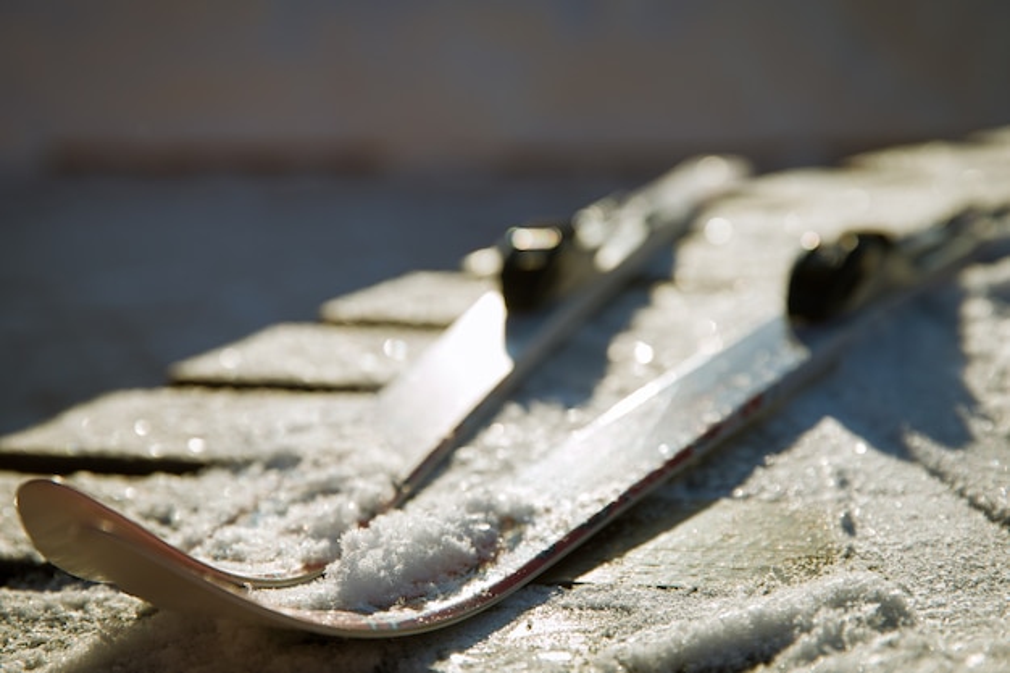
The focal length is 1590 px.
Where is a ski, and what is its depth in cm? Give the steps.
Pixel: (567, 470)
Endpoints: (147, 599), (994, 228)
Size in pixels = sqrt((994 - 147)^2 + (599 - 228)^2) = 925 px
Real size: about 70.0 cm
Depth = focal length * real size / size in pixels = 1590 * 70.0 / 925 = 120.3 cm
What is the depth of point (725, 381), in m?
1.314
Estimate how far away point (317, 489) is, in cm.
121.9
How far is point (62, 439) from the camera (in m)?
1.369
